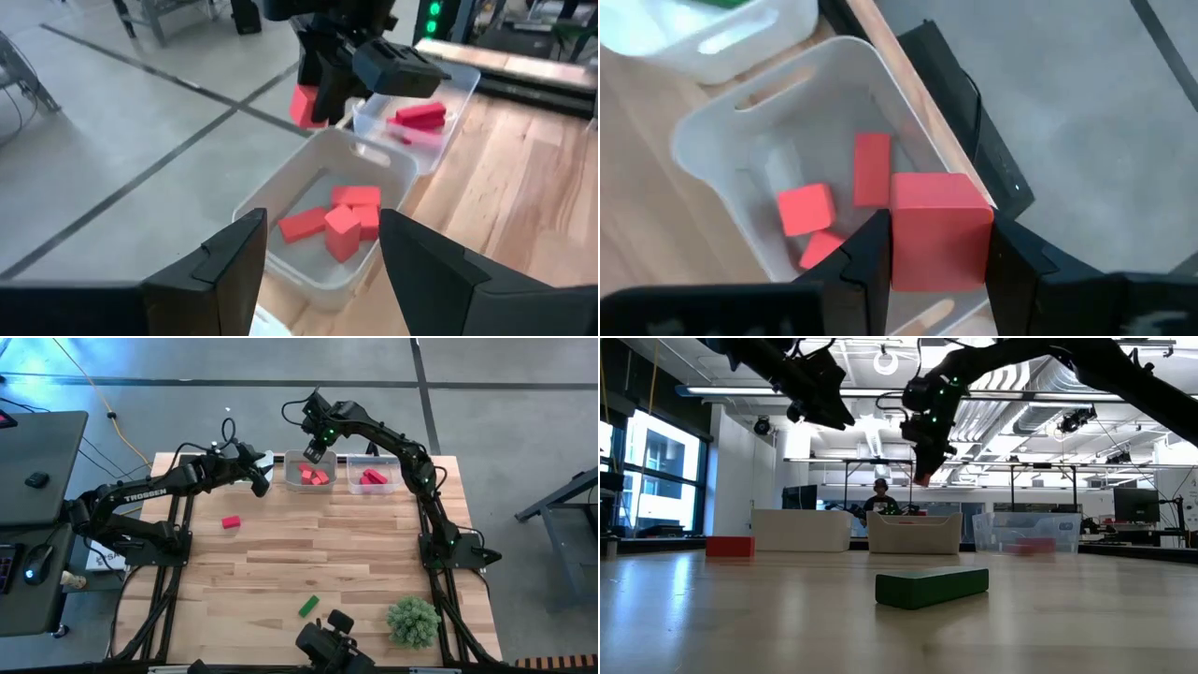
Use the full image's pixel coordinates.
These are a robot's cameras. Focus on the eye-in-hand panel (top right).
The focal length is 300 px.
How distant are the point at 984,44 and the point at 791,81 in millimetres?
1087

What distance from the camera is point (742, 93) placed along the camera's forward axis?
0.615 feet

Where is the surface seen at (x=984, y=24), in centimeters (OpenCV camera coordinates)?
(31.0, -56.6, 117.1)

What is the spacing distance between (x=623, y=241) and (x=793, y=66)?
209 millimetres

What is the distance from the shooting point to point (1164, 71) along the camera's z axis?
4.127 ft

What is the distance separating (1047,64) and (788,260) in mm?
1256

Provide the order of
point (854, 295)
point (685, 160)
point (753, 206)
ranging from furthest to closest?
point (753, 206) > point (685, 160) > point (854, 295)

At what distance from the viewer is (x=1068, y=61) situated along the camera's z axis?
1.206 meters

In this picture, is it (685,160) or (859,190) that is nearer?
(685,160)

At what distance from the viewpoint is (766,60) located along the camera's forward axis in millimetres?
267

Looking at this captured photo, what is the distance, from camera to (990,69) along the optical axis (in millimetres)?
1165

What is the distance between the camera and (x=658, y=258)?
0.810 feet

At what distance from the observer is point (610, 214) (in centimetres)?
24.4

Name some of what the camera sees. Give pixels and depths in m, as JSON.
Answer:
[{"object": "salmon-pink cube", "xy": [938, 240], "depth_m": 0.088}]

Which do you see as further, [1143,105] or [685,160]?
[1143,105]

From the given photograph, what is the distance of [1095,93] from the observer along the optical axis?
121.4cm

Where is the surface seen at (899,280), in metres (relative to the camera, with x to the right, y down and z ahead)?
(-0.001, 0.033, 0.091)

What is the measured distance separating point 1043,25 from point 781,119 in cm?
127.2
